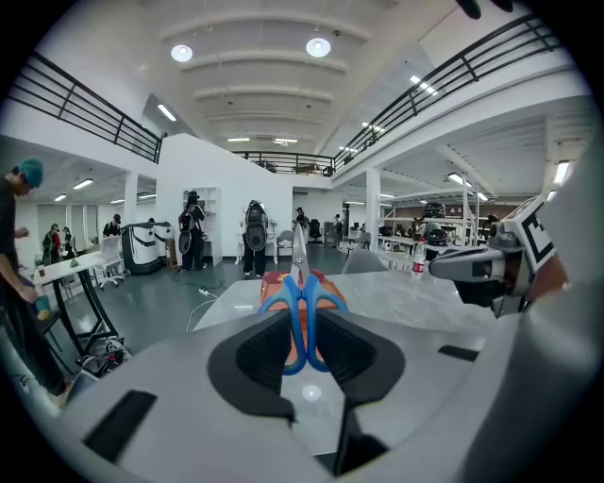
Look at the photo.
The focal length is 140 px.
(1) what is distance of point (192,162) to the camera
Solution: 2842 mm or so.
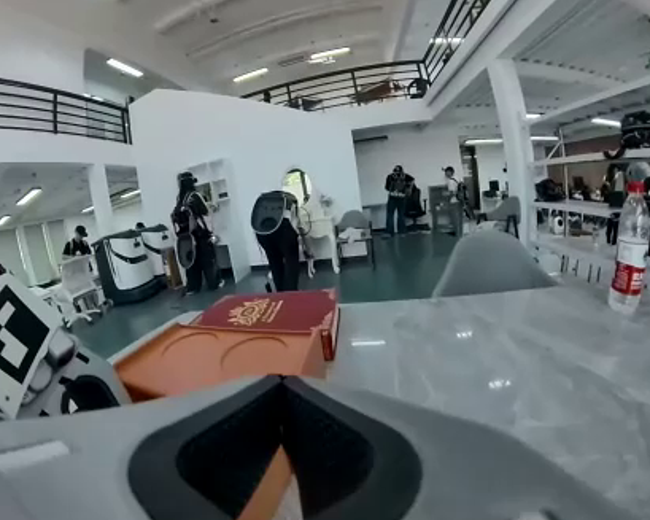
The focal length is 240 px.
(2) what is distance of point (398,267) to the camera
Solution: 3136 mm or so.
